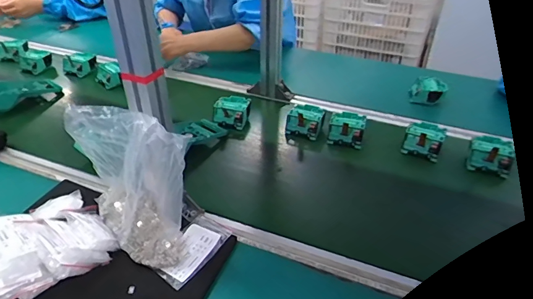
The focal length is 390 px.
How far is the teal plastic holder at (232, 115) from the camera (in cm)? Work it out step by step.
Endpoints: (213, 112), (249, 112)
True span: about 8.3 cm
Apparent span = 249 - 213 = 36 px
Distance from the camera = focal length * true span / apparent span = 390 * 8.3 / 36 = 89.9 cm
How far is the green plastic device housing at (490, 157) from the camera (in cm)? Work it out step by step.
Endpoints: (469, 149), (515, 160)
True span: about 9.2 cm
Apparent span = sqrt((515 - 469)^2 + (160 - 149)^2) = 47 px
Distance from the camera = focal length * true span / apparent span = 390 * 9.2 / 47 = 76.3 cm
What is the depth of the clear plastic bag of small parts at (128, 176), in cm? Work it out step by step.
Endpoints: (138, 112), (138, 263)
True span: about 21.3 cm
Apparent span = 263 - 112 = 151 px
Distance from the camera = focal length * true span / apparent span = 390 * 21.3 / 151 = 55.0 cm
